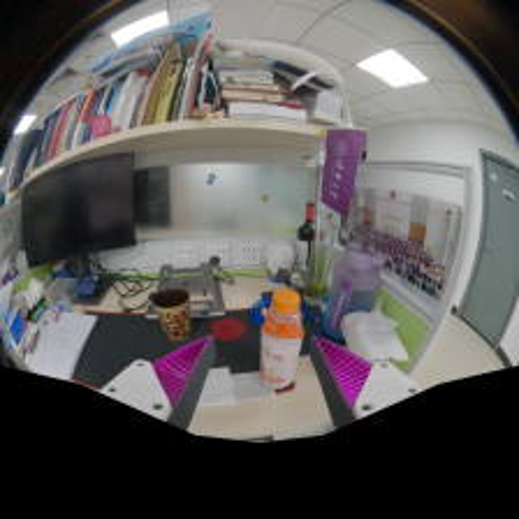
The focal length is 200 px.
Would moving the dark tall bottle @ (x=304, y=232) rightward in the camera view bring it horizontally closer to the dark monitor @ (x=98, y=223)? no
Towing the dark tall bottle @ (x=304, y=232) and the paper cup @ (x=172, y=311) away from the lens together, is the paper cup the trailing one? yes
Suppose a leash fixed at the camera lets a toy go as far as the dark tall bottle @ (x=304, y=232) at most. Could the toy get to the paper cup? yes
To drag the dark monitor toward the centre of the photo, which way should it be pulled, right or left? right
Moving at the same steady speed straight from the camera, which could the gripper reach first, the orange-capped bottle @ (x=281, y=330) or the dark monitor? the orange-capped bottle
After rotating the frame by 180°, which direction from the paper cup, right or left, would you look to find the dark tall bottle @ (x=304, y=232)? left
